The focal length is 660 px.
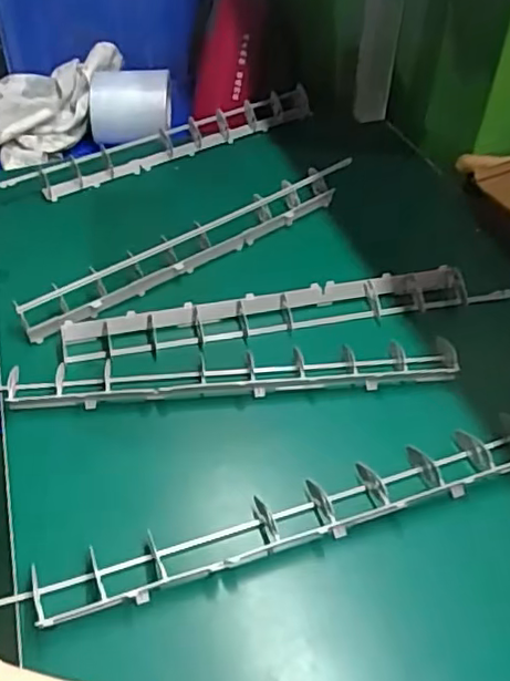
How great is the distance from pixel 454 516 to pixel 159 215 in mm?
498

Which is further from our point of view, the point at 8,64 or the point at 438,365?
the point at 8,64

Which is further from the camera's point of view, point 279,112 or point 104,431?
point 279,112

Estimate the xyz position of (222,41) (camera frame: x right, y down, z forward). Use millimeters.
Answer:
(-56, -507, 1100)

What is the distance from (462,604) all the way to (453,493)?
0.280ft

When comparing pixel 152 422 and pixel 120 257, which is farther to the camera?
pixel 120 257

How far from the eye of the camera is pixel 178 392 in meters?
0.64

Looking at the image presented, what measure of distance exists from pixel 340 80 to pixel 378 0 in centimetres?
19.0

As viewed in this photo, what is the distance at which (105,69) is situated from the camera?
108.7 centimetres

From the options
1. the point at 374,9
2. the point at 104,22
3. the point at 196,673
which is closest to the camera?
the point at 196,673

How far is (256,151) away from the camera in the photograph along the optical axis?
962 millimetres

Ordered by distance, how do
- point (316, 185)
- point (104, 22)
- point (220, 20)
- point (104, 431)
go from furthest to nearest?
point (104, 22) → point (220, 20) → point (316, 185) → point (104, 431)

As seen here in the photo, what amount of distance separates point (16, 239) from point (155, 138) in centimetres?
25.8

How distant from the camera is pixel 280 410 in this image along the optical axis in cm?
64.0

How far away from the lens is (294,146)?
3.153ft

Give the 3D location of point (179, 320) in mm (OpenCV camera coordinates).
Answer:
(-82, -22, 700)

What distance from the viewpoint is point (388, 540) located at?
21.83 inches

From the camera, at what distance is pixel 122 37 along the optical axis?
1327 mm

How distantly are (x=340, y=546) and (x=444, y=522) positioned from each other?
0.09 m

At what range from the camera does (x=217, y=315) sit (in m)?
0.71

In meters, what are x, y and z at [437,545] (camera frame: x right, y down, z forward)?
(0.140, 0.160, 0.554)

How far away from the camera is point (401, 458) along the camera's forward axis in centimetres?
63.6

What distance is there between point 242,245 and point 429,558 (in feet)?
1.33
